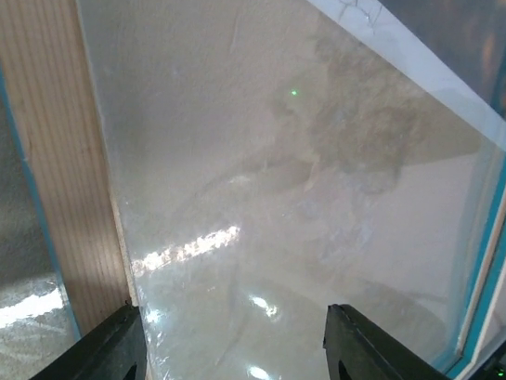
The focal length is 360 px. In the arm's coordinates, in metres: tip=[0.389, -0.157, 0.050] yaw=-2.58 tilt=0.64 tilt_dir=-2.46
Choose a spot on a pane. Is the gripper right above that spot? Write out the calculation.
Pane: at (292, 179)
Spot straight below the gripper: (171, 264)
Gap right in the image ≈ 0.055 m
Gap up in the image ≈ 0.020 m
Image right, in the arm's axes = (cos(yaw), sin(yaw)) = (cos(-2.58), sin(-2.58)) = (-0.846, -0.533)
Image up, in the arm's axes = (-sin(yaw), cos(yaw)) = (0.533, -0.846)
Move = gap right × image right + gap up × image up = 0.055 × (-0.846, -0.533) + 0.020 × (0.533, -0.846) = (-0.036, -0.046) m
New position = tip + move = (0.389, -0.157) + (-0.036, -0.046) = (0.353, -0.203) m
Distance to move = √((-0.036)² + (-0.046)²) = 0.058 m
Lined up (within 0.02 m)? 0.058 ≥ 0.02, so no
